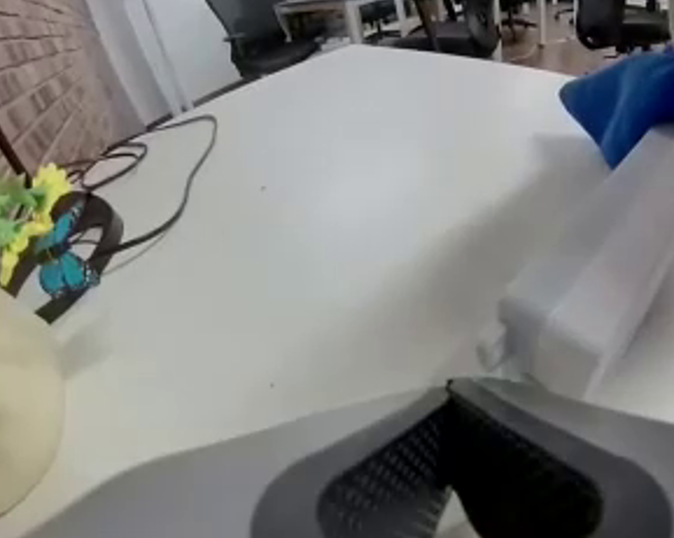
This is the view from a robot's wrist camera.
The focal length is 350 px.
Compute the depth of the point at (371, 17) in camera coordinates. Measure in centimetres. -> ~293.9 centimetres
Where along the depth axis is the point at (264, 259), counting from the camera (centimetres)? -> ~21.8 centimetres
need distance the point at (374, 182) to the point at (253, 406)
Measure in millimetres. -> ~157 millimetres
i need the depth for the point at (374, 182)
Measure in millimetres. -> ~238 millimetres
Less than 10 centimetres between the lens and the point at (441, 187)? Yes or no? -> no
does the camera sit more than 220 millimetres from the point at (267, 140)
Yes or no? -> yes
